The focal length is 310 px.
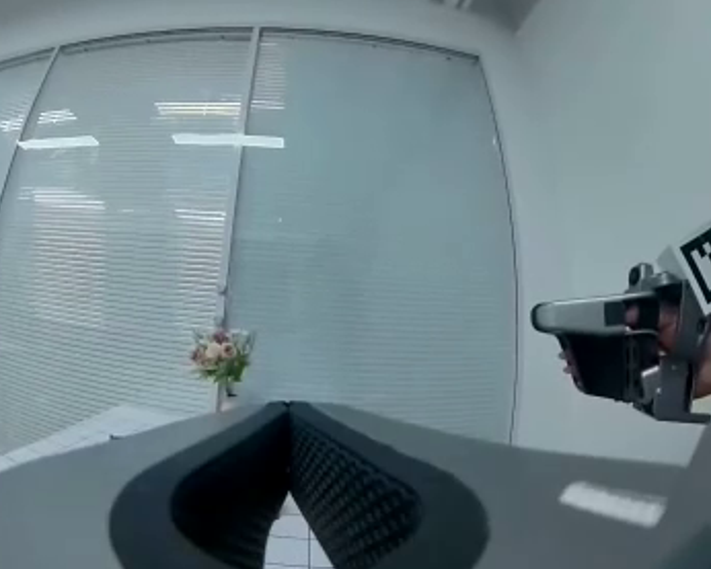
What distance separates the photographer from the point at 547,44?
1254 mm

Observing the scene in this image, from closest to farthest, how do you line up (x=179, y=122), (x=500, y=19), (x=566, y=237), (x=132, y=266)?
(x=132, y=266)
(x=179, y=122)
(x=566, y=237)
(x=500, y=19)

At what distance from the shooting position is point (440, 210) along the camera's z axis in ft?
3.953

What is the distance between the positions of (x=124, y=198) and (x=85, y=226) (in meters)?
0.198

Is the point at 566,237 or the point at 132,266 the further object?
the point at 566,237

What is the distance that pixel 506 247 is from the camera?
49.44 inches

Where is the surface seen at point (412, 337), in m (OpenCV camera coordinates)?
(0.202, 0.190, 1.120)

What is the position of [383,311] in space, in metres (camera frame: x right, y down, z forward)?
(0.098, 0.094, 1.107)

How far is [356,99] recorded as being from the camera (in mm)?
1191

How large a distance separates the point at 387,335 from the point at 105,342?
1003 millimetres

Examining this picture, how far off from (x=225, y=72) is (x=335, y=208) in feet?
2.610

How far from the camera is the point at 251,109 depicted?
1.083 meters

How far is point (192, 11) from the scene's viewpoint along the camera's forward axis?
107.6 cm

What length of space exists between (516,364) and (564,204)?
0.744 meters

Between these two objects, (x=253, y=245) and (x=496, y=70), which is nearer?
(x=253, y=245)

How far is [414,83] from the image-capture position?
1.268m

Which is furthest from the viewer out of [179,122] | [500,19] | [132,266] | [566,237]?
[500,19]

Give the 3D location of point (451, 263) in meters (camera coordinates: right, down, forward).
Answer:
(0.363, -0.074, 1.186)

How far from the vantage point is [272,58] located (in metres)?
1.135

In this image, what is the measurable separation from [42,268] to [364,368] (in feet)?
4.268

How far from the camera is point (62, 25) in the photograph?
89.7 cm

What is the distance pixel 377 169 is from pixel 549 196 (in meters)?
0.835

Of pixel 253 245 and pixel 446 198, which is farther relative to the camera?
pixel 446 198
